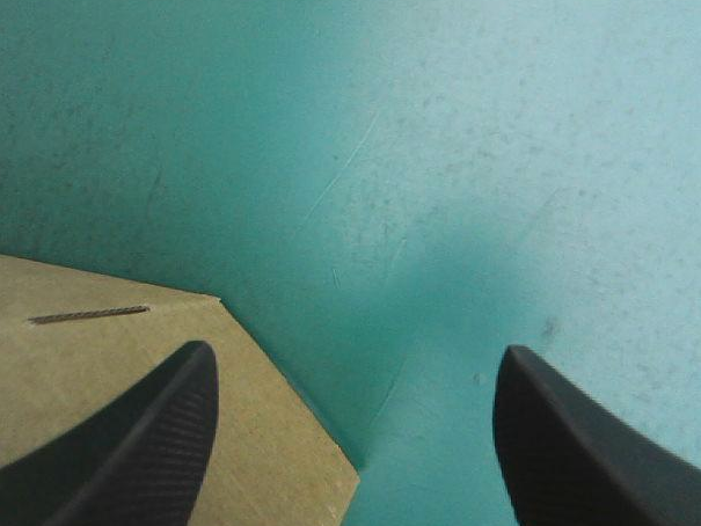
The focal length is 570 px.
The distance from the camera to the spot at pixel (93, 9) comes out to 28 cm.
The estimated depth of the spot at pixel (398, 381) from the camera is 26 cm.
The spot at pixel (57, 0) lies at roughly 28 cm from the camera.
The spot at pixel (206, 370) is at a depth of 11 cm.
